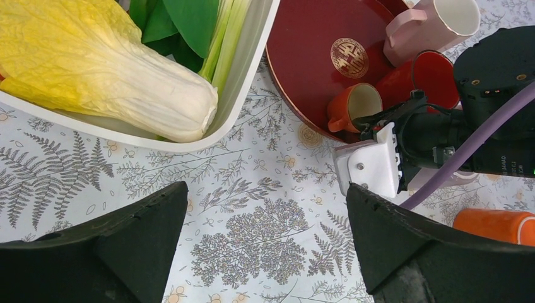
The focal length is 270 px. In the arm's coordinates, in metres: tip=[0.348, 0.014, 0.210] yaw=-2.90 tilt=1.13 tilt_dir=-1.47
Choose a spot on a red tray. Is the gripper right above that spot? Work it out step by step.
Red tray: at (323, 48)
Going straight down, the gripper lands at: (219, 205)
Gap right in the image ~ 0.148 m
Gap up in the image ~ 0.242 m
Image right, in the arm's axes = (cos(yaw), sin(yaw)) = (cos(-2.90), sin(-2.90)) = (-0.971, -0.239)
Image up, in the arm's axes = (-sin(yaw), cos(yaw)) = (0.239, -0.971)
Move = gap right * image right + gap up * image up = 0.148 * (-0.971, -0.239) + 0.242 * (0.239, -0.971) = (-0.086, -0.270) m
New position = tip + move = (0.348, 0.014) + (-0.086, -0.270) = (0.262, -0.256) m
Length of the move = sqrt((-0.086)**2 + (-0.270)**2) = 0.283 m
Lined up (within 0.02 m)? 0.283 >= 0.02, so no
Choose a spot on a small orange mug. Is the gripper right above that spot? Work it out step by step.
Small orange mug: at (502, 225)
Going straight down, the gripper lands at: (219, 205)
Gap right in the image ~ 0.387 m
Gap up in the image ~ -0.025 m
Image right, in the arm's axes = (cos(yaw), sin(yaw)) = (cos(-2.90), sin(-2.90)) = (-0.971, -0.239)
Image up, in the arm's axes = (-sin(yaw), cos(yaw)) = (0.239, -0.971)
Move = gap right * image right + gap up * image up = 0.387 * (-0.971, -0.239) + (-0.025) * (0.239, -0.971) = (-0.382, -0.068) m
New position = tip + move = (0.348, 0.014) + (-0.382, -0.068) = (-0.034, -0.054) m
Length of the move = sqrt((-0.382)**2 + (-0.068)**2) = 0.388 m
Lined up (within 0.02 m)? 0.388 >= 0.02, so no
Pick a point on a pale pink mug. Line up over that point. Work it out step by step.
Pale pink mug: at (439, 23)
Going straight down, the gripper lands at: (219, 205)
Gap right in the image ~ 0.257 m
Gap up in the image ~ 0.230 m
Image right, in the arm's axes = (cos(yaw), sin(yaw)) = (cos(-2.90), sin(-2.90)) = (-0.971, -0.239)
Image up, in the arm's axes = (-sin(yaw), cos(yaw)) = (0.239, -0.971)
Move = gap right * image right + gap up * image up = 0.257 * (-0.971, -0.239) + 0.230 * (0.239, -0.971) = (-0.195, -0.285) m
New position = tip + move = (0.348, 0.014) + (-0.195, -0.285) = (0.153, -0.271) m
Length of the move = sqrt((-0.195)**2 + (-0.285)**2) = 0.345 m
Lined up to begin with (within 0.02 m)? 0.345 >= 0.02, so no
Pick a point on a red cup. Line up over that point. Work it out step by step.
Red cup: at (424, 74)
Going straight down, the gripper lands at: (219, 205)
Gap right in the image ~ 0.286 m
Gap up in the image ~ 0.194 m
Image right, in the arm's axes = (cos(yaw), sin(yaw)) = (cos(-2.90), sin(-2.90)) = (-0.971, -0.239)
Image up, in the arm's axes = (-sin(yaw), cos(yaw)) = (0.239, -0.971)
Move = gap right * image right + gap up * image up = 0.286 * (-0.971, -0.239) + 0.194 * (0.239, -0.971) = (-0.231, -0.257) m
New position = tip + move = (0.348, 0.014) + (-0.231, -0.257) = (0.117, -0.243) m
Length of the move = sqrt((-0.231)**2 + (-0.257)**2) = 0.346 m
Lined up to begin with (within 0.02 m)? 0.346 >= 0.02, so no
